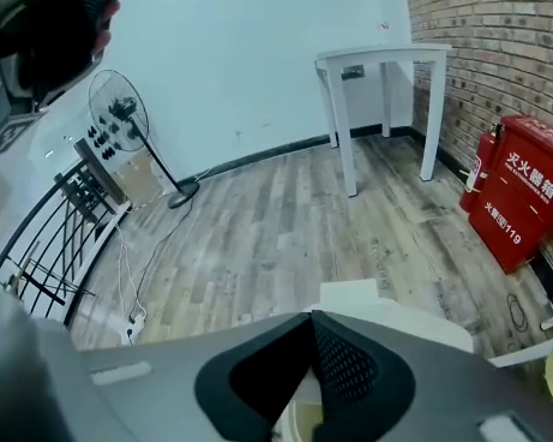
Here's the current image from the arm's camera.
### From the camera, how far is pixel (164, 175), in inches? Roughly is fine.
83 in.

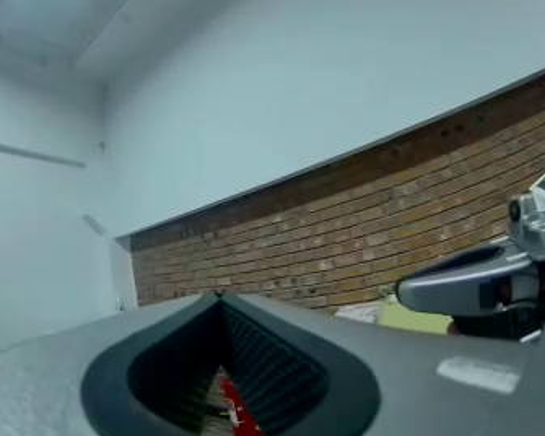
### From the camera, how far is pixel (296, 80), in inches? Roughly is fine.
46 in.

